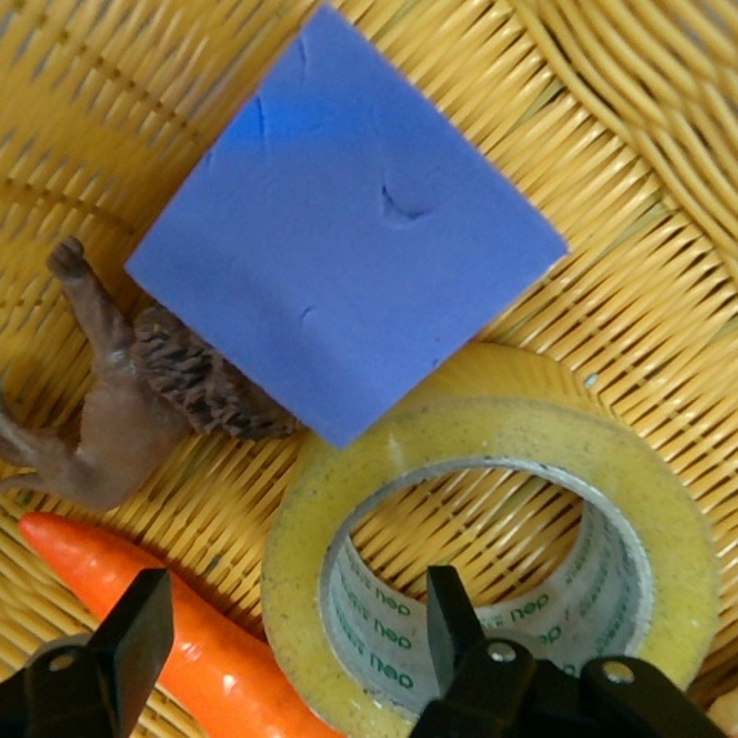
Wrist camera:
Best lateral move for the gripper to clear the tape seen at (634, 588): left.
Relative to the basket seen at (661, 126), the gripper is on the left.
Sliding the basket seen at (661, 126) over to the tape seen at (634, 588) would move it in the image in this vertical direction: down.
